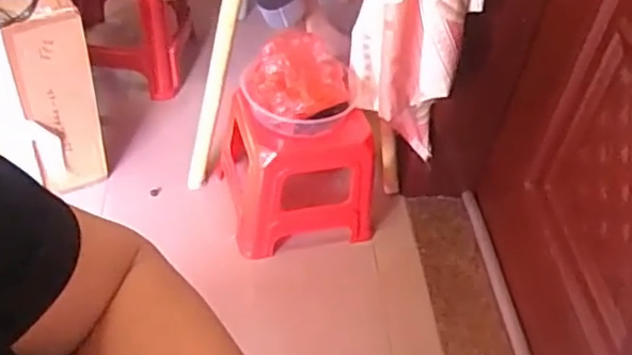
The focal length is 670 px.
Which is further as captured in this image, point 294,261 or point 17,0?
point 294,261

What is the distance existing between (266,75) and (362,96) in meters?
0.219

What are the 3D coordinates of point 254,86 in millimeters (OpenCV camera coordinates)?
(-122, -181, 1322)

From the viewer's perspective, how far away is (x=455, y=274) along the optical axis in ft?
4.739

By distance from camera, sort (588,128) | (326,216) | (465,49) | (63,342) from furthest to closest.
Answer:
(465,49)
(326,216)
(588,128)
(63,342)

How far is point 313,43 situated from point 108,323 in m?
1.062

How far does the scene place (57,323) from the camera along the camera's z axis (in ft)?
1.075

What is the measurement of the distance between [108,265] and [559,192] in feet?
3.306

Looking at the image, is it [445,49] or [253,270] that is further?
[253,270]

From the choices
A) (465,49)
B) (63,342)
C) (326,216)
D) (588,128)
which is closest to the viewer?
(63,342)

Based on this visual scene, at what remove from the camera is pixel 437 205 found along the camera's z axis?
5.242ft

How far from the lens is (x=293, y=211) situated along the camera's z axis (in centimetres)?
138.9

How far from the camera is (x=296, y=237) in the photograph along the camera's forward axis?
1467 millimetres

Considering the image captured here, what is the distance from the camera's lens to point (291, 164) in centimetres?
132.9

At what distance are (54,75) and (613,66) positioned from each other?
1.005 metres

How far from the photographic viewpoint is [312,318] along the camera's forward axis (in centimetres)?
147.2

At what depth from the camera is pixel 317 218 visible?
1415mm

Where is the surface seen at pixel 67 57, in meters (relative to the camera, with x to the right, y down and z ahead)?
(-0.484, -0.235, 1.285)

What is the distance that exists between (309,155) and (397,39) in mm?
281

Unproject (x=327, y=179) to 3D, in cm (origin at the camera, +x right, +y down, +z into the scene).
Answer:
(2.3, 0.4, 137.7)

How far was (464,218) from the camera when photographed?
156.5 cm

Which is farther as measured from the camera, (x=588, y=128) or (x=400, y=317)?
(x=400, y=317)

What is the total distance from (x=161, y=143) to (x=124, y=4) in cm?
53.5
